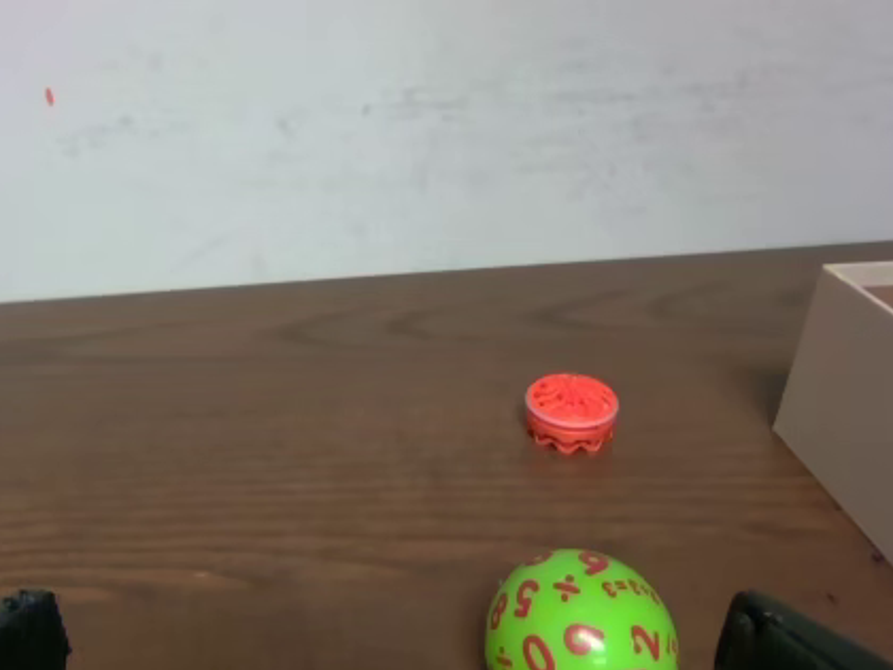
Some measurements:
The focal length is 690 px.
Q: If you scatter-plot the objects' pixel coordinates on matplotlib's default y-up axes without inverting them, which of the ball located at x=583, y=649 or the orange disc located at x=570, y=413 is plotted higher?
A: The ball.
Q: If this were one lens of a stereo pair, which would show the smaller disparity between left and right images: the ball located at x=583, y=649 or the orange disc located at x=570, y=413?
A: The orange disc.
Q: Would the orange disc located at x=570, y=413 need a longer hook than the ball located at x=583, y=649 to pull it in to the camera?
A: Yes.
